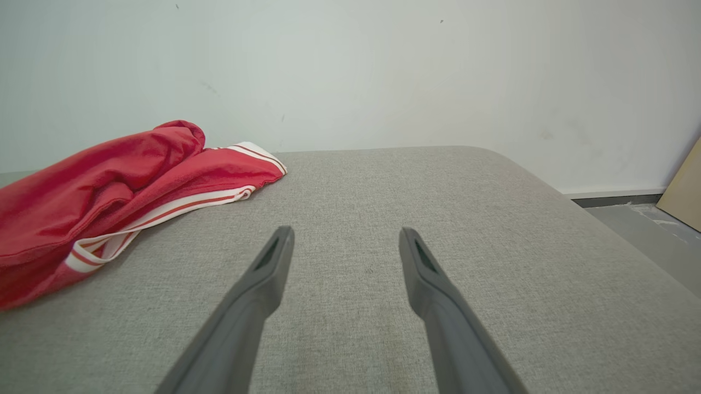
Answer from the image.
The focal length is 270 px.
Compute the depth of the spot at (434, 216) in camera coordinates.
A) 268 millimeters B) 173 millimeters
A
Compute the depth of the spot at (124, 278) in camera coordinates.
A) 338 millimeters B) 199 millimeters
B
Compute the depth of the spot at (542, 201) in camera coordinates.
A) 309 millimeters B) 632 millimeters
A
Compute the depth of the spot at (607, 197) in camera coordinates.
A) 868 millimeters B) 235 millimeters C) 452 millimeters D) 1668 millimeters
A
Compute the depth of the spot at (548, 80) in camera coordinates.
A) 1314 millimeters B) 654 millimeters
B
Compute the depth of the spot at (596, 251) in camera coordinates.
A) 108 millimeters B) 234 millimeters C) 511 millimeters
B
